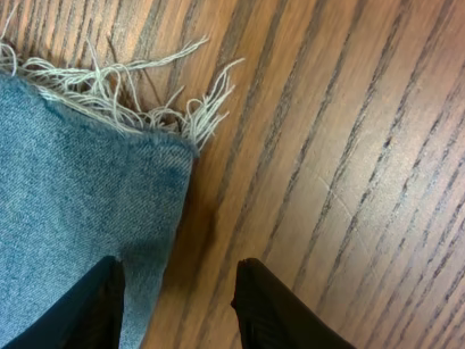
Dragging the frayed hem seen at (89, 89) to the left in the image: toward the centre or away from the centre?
Away from the centre.
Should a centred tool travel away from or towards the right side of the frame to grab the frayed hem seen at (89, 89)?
Away from.
